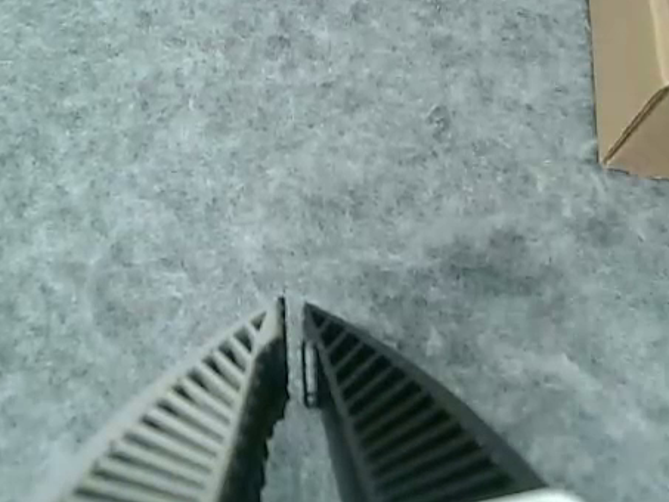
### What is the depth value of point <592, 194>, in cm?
Roughly 20.7 centimeters from the viewpoint.

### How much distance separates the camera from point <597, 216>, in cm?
About 20.3 centimeters from the camera.

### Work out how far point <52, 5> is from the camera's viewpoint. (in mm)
About 222 millimeters from the camera.

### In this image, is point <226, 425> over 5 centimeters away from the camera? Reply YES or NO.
YES

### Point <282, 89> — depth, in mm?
I'd estimate 215 millimeters.

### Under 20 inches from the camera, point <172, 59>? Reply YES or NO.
YES

